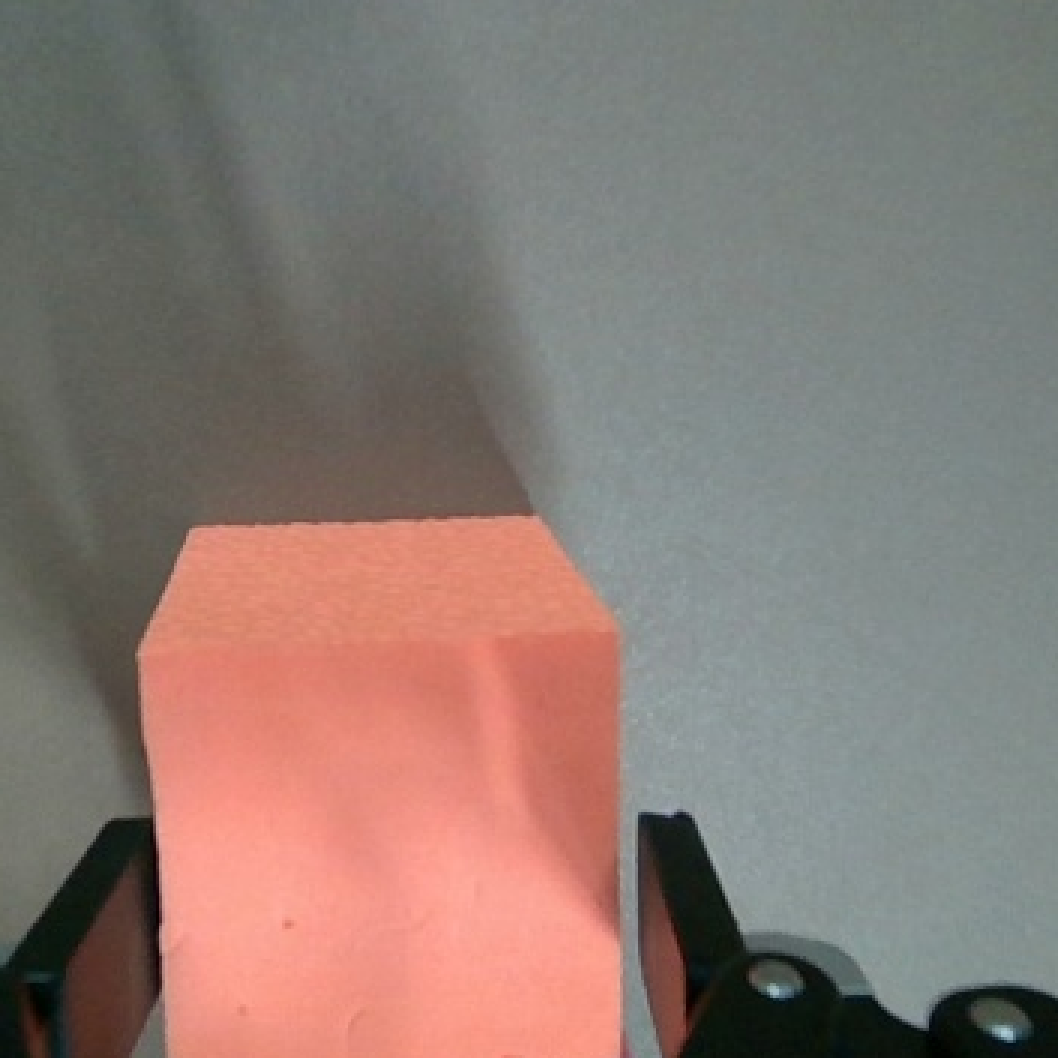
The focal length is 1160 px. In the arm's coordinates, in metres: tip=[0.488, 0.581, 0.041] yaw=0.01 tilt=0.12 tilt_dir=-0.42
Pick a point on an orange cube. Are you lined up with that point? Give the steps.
Orange cube: pixel (382, 801)
Going straight down, the gripper lands at: (400, 855)
Error right in the image ≈ -0.003 m
Error up in the image ≈ 0.019 m
Image right, in the arm's axes = (cos(yaw), sin(yaw)) = (cos(0.01), sin(0.01)) = (1.000, 0.010)
Image up, in the arm's axes = (-sin(yaw), cos(yaw)) = (-0.010, 1.000)
Move = error right × image right + error up × image up = -0.003 × (1.000, 0.010) + 0.019 × (-0.010, 1.000) = (-0.003, 0.019) m
Target = tip + move = (0.488, 0.581) + (-0.003, 0.019) = (0.485, 0.600) m
Distance to move = √((-0.003)² + 0.019²) = 0.019 m
Lined up (within 0.02 m)? 0.019 < 0.02, so yes
